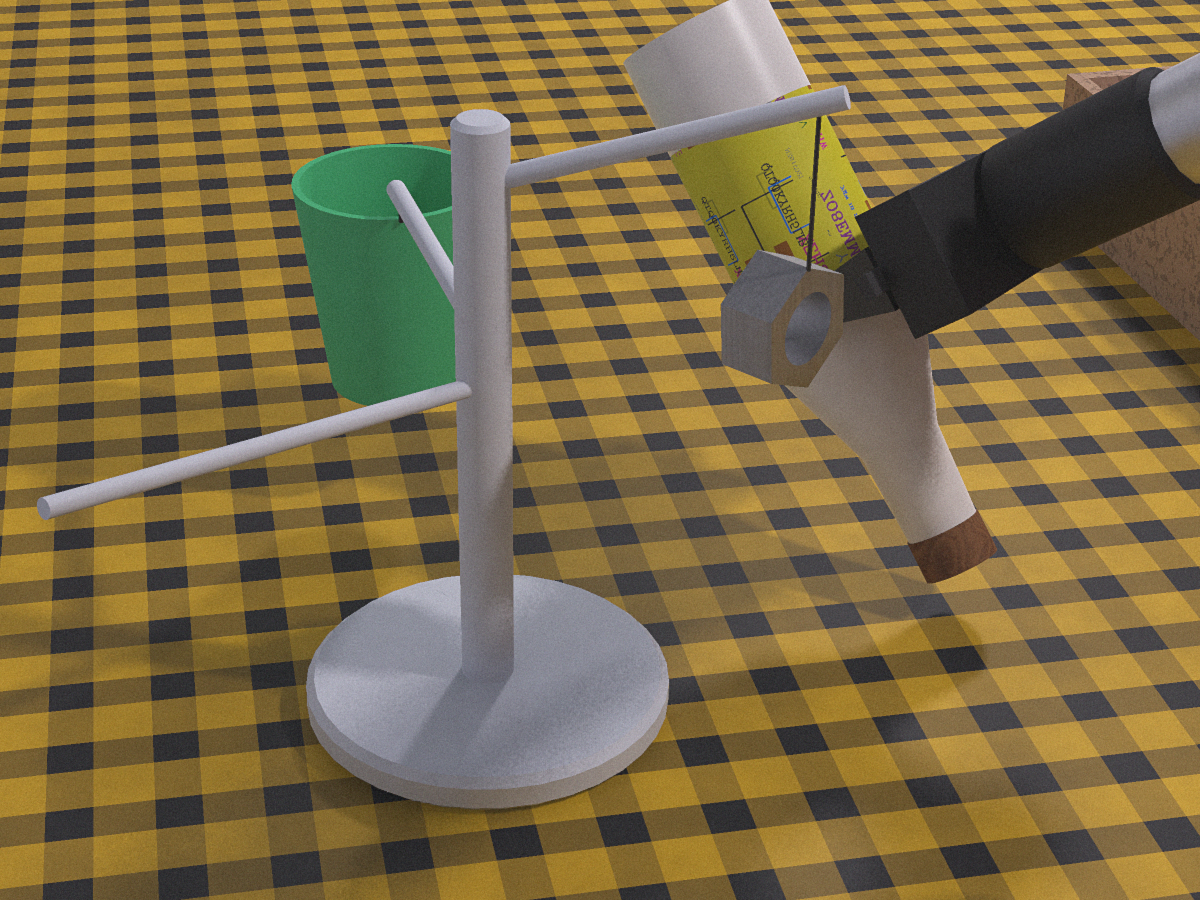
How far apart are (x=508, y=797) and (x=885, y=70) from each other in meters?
0.774

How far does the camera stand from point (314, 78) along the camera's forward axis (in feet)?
4.408

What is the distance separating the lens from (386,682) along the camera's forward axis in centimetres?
76.6

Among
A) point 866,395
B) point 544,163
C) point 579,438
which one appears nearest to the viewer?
point 544,163

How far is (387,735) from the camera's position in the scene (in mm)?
739

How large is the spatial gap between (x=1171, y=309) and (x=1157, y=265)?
0.082 ft

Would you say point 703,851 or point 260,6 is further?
point 260,6

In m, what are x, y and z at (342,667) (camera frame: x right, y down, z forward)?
(-0.093, 0.079, 0.773)

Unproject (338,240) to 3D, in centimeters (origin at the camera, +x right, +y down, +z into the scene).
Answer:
(-10.0, -8.0, 81.9)

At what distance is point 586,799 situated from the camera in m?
0.732

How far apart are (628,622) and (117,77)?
0.691m

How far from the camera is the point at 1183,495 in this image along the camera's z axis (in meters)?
0.915

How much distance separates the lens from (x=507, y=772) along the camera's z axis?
72.2 cm

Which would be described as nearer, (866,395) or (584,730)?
(584,730)

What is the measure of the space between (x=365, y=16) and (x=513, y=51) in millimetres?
122

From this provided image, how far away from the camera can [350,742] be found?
2.415ft

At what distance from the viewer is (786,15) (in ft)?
4.804
